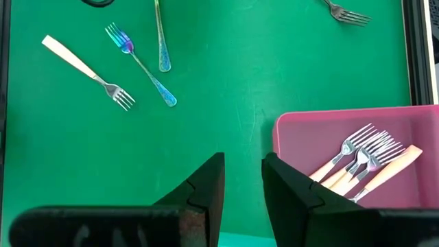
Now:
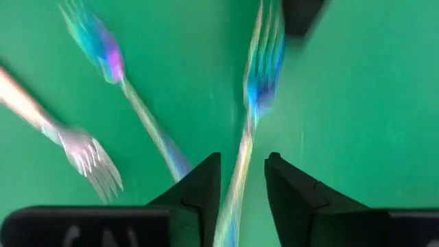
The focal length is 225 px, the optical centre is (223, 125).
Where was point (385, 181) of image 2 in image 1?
[275, 99]
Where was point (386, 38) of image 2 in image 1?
[267, 27]
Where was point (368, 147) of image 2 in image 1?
[263, 82]
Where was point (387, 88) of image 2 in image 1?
[270, 51]
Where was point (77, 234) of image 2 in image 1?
on the gripper
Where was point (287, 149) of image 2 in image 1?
[220, 86]
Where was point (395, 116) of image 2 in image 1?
[276, 65]
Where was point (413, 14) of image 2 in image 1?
[279, 15]
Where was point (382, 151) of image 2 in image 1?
[271, 84]
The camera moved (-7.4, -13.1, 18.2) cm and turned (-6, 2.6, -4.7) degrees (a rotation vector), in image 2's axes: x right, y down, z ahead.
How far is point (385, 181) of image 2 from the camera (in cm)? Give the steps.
Same point in image 1: (275, 99)
Lens distortion: small
Without the rotation = (275, 99) rotated by (6, -2.6, 4.7) degrees = (268, 79)
Shift in x = 268 - 385 = -117 px
Pixels from centre = 268 - 223 = 45 px
Depth = (focal length × move right - pixels from centre × move ahead) / shift = (225 × (-7.4) - 45 × 18.2) / (-117) = (-1665 - 819) / (-117) = -2484 / (-117) = 21.2 cm
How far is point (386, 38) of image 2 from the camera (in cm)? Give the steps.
Same point in image 1: (267, 27)
Lens distortion: small
Without the rotation = (267, 27) rotated by (6, -2.6, 4.7) degrees = (268, 2)
Shift in x = 268 - 386 = -118 px
Pixels from centre = 268 - 223 = 45 px
Depth = (focal length × move right - pixels from centre × move ahead) / shift = (225 × (-7.4) - 45 × 18.2) / (-118) = (-1665 - 819) / (-118) = -2484 / (-118) = 21.1 cm
